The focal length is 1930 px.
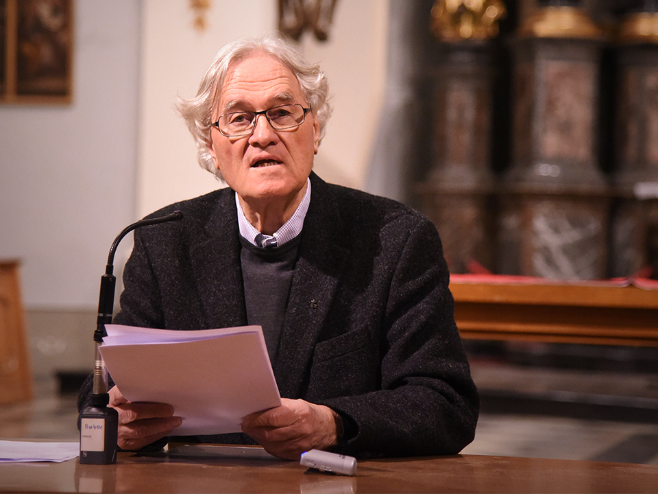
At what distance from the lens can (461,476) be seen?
3269 mm

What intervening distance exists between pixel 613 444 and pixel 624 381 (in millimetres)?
4705

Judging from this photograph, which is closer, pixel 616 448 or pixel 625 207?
pixel 616 448

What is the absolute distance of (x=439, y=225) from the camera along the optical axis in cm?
1842

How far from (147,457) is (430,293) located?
0.92 meters

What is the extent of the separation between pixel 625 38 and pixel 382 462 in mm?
14620

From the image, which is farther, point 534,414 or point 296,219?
point 534,414

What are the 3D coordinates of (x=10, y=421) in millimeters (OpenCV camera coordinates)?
(-2017, 1105, 12219)

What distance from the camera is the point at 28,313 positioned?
17.6 meters

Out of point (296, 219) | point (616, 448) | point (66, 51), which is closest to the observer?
point (296, 219)

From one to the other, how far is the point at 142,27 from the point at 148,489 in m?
14.4

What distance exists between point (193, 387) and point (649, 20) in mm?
14836

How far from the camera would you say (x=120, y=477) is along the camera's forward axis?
3123 millimetres

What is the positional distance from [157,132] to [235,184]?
12.7 m

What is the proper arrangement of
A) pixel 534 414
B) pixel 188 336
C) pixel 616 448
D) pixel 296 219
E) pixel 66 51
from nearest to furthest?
pixel 188 336
pixel 296 219
pixel 616 448
pixel 534 414
pixel 66 51

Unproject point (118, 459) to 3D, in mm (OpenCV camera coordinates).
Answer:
(-381, 385, 3503)

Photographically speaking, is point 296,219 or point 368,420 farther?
point 296,219

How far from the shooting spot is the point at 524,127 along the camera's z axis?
17679mm

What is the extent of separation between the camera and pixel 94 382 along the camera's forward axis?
3353mm

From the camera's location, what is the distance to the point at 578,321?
7313 mm

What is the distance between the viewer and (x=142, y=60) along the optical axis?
1700cm

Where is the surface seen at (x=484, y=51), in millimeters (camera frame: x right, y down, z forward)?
(1481, -1861, 18457)

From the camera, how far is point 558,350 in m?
17.9
